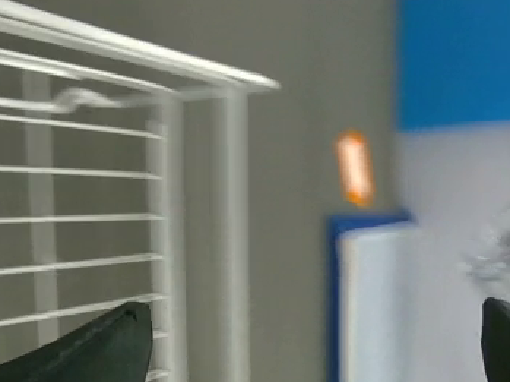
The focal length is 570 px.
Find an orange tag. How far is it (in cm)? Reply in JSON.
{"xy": [352, 150], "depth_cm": 67.6}
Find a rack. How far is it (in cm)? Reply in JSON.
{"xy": [70, 230], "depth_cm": 36.8}
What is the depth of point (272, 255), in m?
0.554
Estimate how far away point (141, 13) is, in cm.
40.5
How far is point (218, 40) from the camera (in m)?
0.474
